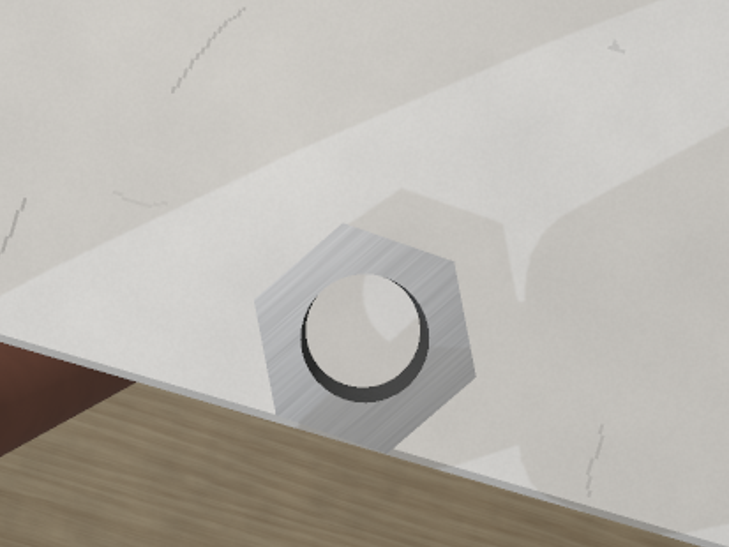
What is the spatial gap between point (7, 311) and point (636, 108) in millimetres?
140

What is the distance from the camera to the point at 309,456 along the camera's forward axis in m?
1.079

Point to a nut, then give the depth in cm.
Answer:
(378, 403), 16.0 cm

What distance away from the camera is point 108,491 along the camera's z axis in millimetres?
1074

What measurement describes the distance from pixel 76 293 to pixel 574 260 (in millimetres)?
106

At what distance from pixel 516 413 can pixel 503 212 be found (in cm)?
4.3

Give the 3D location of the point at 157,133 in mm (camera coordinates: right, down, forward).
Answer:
(-44, -30, 179)

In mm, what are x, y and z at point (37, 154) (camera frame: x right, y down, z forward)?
(-70, -25, 178)

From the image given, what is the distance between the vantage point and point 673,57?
0.593 feet

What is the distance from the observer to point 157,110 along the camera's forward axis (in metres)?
0.179

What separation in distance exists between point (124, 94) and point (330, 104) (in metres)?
0.044

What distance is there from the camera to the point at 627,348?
7.13 inches

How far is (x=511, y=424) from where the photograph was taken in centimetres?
18.1

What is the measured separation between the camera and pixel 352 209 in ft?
0.589

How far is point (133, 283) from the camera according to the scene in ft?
0.587
